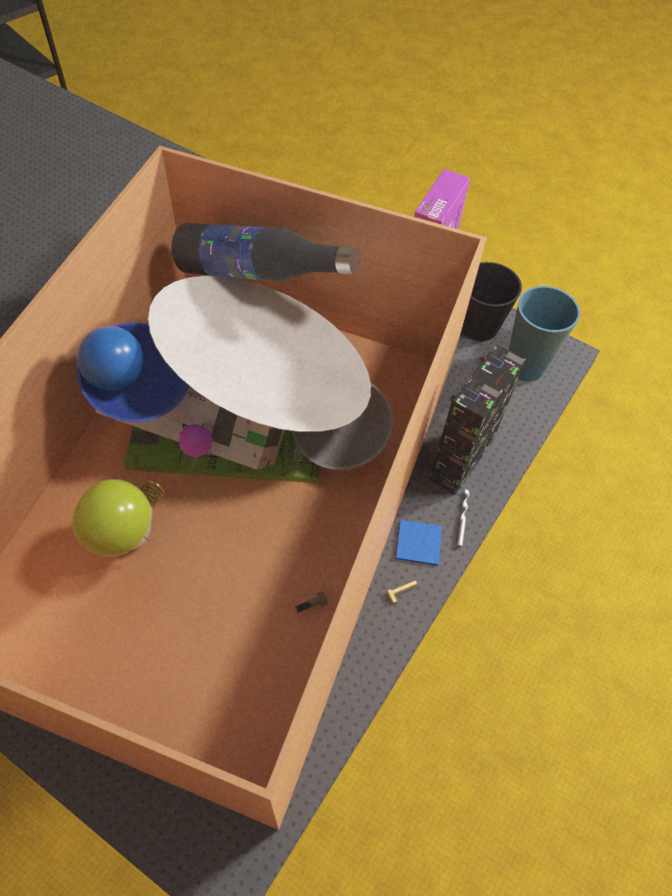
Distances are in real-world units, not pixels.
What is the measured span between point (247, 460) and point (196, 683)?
0.783ft

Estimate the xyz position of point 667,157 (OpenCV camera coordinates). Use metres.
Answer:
(1.097, -0.964, 2.431)

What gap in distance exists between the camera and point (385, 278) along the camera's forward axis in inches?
35.54

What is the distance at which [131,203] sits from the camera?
0.84 metres

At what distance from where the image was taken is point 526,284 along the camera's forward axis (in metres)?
2.09

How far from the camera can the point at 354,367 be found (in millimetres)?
885

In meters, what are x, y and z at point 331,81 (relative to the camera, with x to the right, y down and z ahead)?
(-0.017, -1.290, 2.586)

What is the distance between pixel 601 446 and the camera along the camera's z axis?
5.919 ft

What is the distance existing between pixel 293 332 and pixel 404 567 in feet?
1.03

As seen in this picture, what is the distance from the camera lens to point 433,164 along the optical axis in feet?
7.75

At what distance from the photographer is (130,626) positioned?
77.9 cm

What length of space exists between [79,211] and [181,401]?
48.8cm

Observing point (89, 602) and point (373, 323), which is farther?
point (373, 323)

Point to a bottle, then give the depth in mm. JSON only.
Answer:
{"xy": [256, 253], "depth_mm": 829}

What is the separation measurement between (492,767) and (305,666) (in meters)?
0.81

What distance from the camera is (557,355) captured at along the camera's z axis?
1.01 metres

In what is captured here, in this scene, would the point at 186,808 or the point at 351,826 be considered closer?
the point at 186,808

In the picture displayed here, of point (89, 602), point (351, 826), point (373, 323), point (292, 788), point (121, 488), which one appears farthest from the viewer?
point (351, 826)
